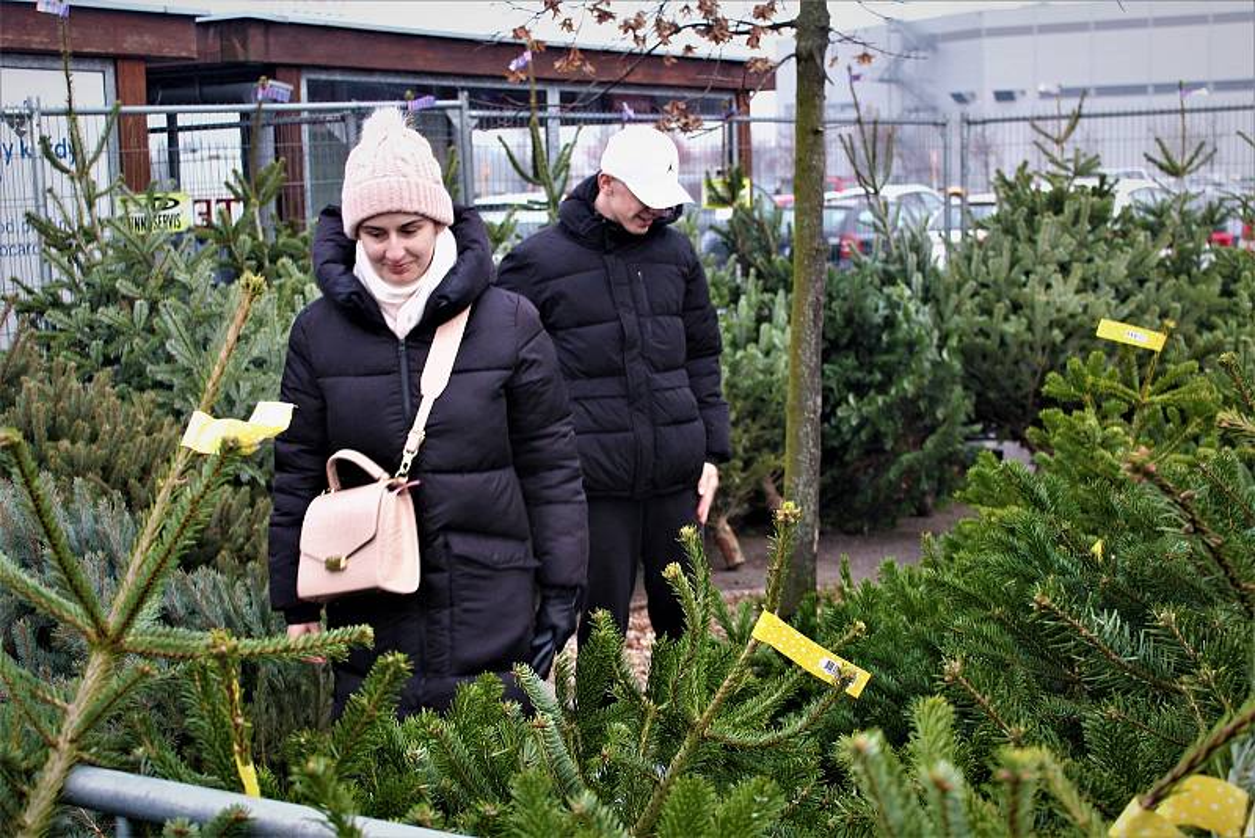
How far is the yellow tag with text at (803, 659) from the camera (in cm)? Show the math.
Opposite edges: (755, 622), (865, 687)
Actual span ~ 17.3 cm
Span in the image = sqrt((865 - 755)**2 + (687 - 622)**2) = 128 px
Focal length ~ 1530 px
Distance from the camera = focal length * actual span / span in the image = 1530 * 17.3 / 128 = 206.8 cm
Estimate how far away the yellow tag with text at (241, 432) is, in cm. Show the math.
Opposite edges: (181, 438), (290, 422)
Actual span ~ 13.0 cm
Span in the image = sqrt((290 - 181)**2 + (438 - 422)**2) = 110 px
Distance from the camera = focal length * actual span / span in the image = 1530 * 13.0 / 110 = 180.8 cm
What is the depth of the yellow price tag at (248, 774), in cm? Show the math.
Opposite edges: (238, 757), (247, 796)
Actual span ~ 4.3 cm
Span in the image = sqrt((247 - 238)**2 + (796 - 757)**2) = 40 px
Distance from the camera = focal length * actual span / span in the image = 1530 * 4.3 / 40 = 164.5 cm
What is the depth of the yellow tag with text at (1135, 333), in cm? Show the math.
Opposite edges: (1096, 327), (1165, 343)
Actual span ~ 21.3 cm
Span in the image = sqrt((1165 - 1096)**2 + (343 - 327)**2) = 71 px
Distance from the camera = focal length * actual span / span in the image = 1530 * 21.3 / 71 = 459.0 cm
